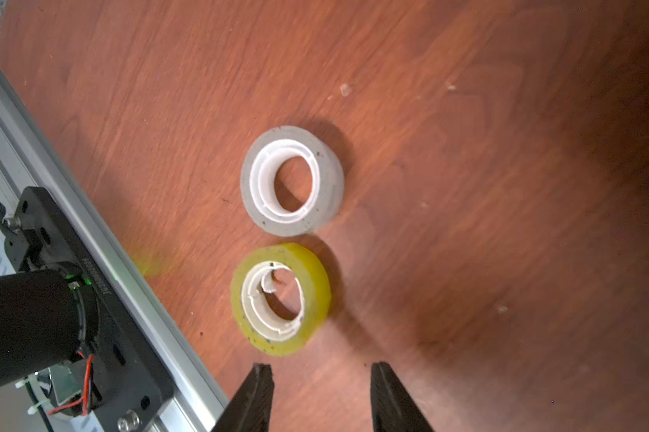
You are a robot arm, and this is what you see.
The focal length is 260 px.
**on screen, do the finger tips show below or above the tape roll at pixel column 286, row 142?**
below

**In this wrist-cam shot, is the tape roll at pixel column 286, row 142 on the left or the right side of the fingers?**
left

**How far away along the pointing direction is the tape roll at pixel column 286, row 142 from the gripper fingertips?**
0.060 m

